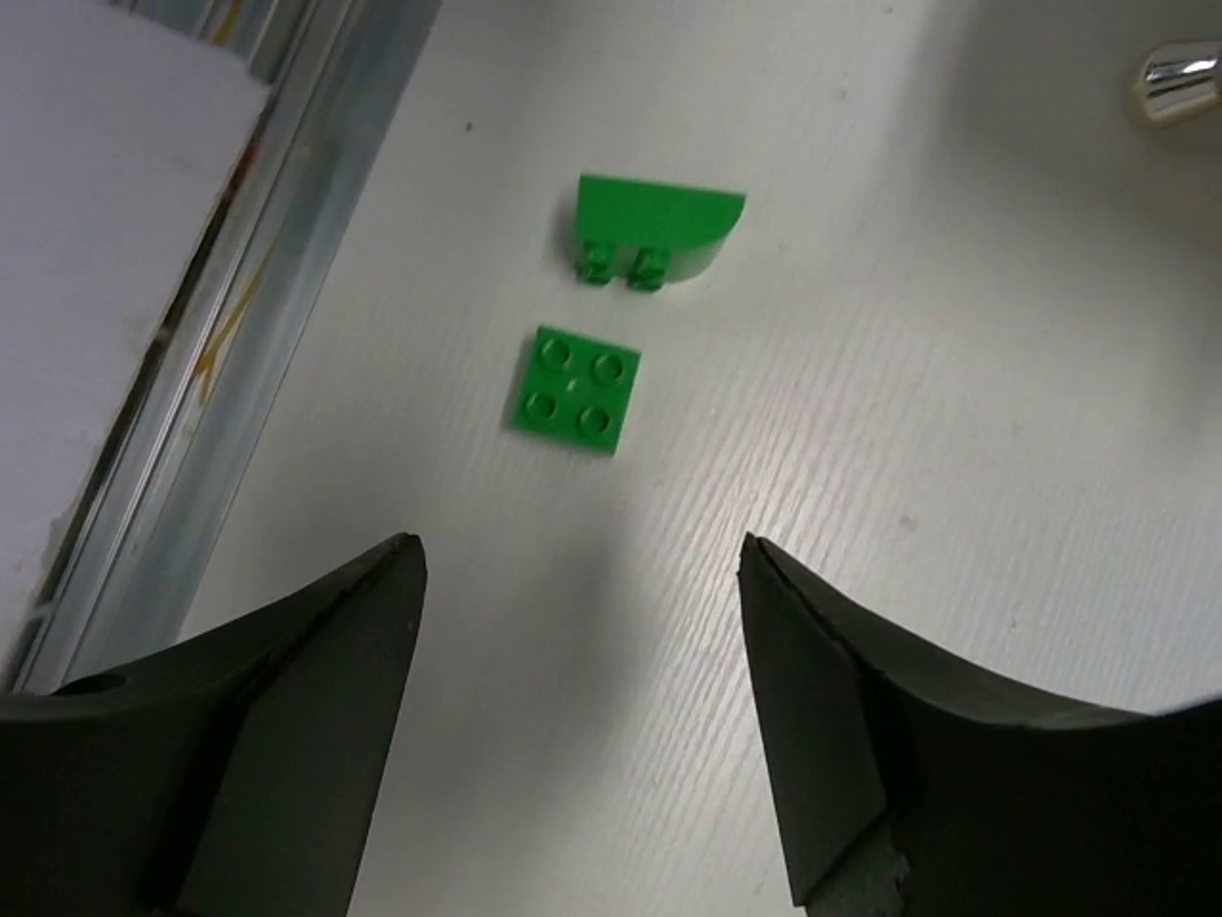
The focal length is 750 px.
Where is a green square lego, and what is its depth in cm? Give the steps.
Position in the image: (579, 381)
Edge pixels: (523, 375), (626, 404)
Size in pixels = √((626 − 523)² + (404 − 375)²) = 107 px
Actual size ≈ 3.1 cm
Distance = focal length × actual size / size in pixels = 750 × 3.1 / 107 = 21.7 cm
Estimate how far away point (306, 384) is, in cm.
23.4
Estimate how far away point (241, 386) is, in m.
0.234
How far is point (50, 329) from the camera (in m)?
0.226
